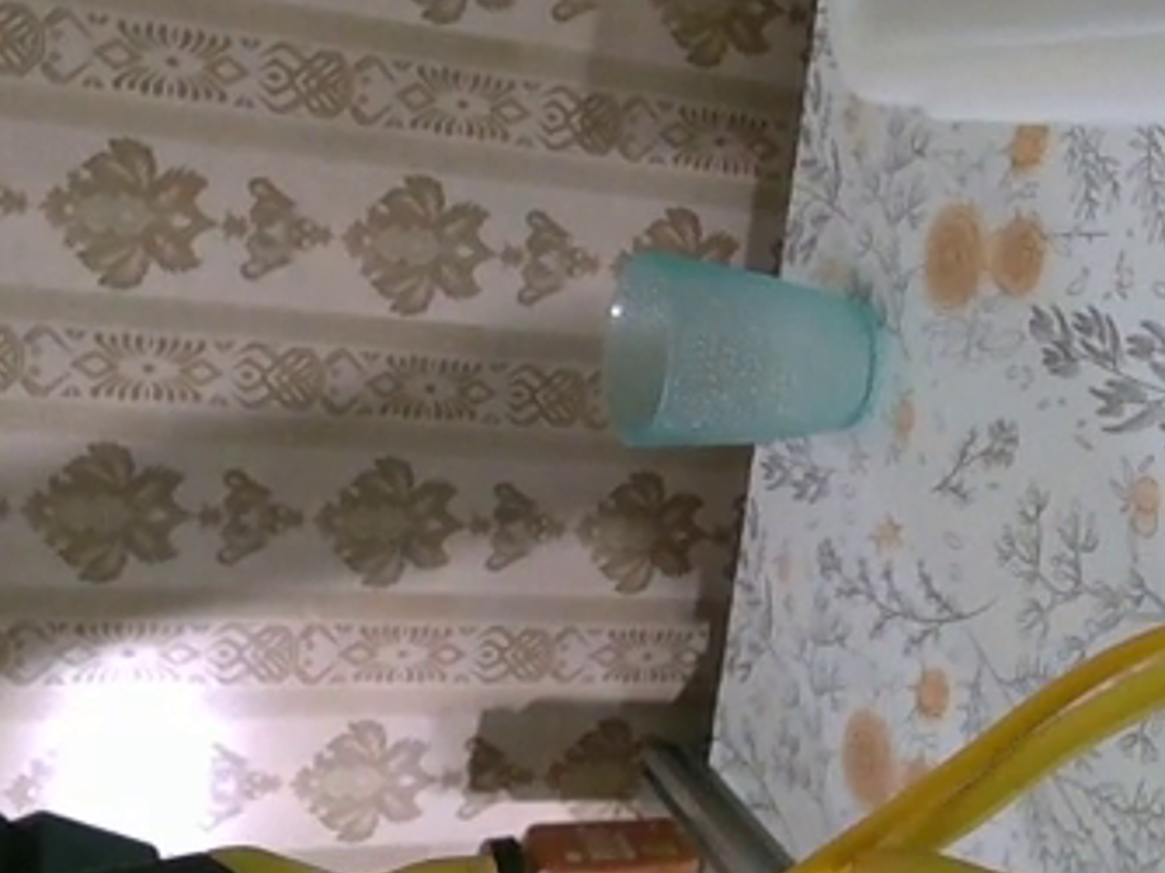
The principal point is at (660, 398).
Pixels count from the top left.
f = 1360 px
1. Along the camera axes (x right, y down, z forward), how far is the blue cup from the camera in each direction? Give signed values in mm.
(29, -19, 520)
